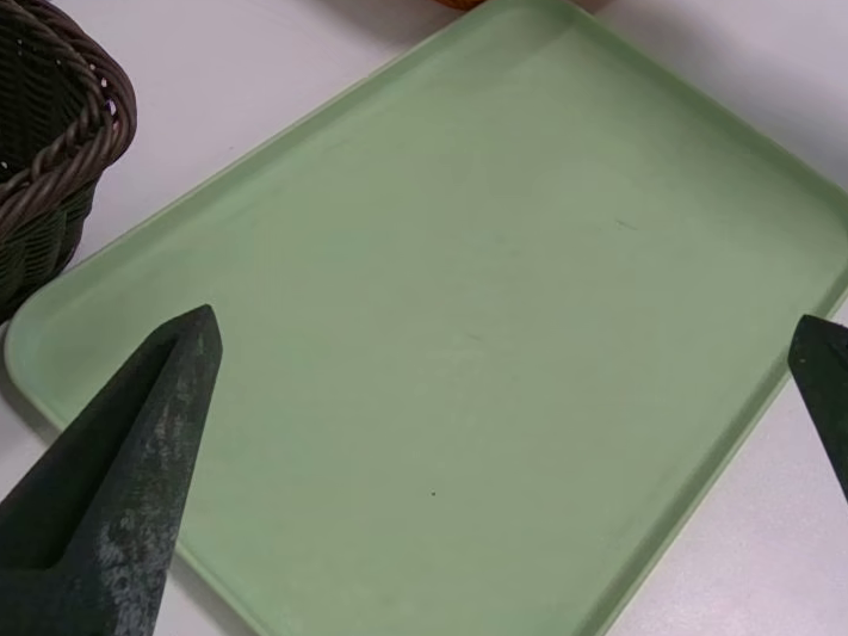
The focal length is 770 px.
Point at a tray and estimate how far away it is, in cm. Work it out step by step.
Location: (511, 263)
Endpoints: (279, 135), (671, 536)
Size in pixels = √((671 - 279)² + (536 - 135)²) = 561 px
Actual size ≈ 27.3 cm
Distance from the camera = focal length · actual size / size in pixels = 770 · 27.3 / 561 = 37.5 cm
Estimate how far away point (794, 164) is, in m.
0.440
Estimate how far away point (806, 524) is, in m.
0.345
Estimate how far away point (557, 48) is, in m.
0.473
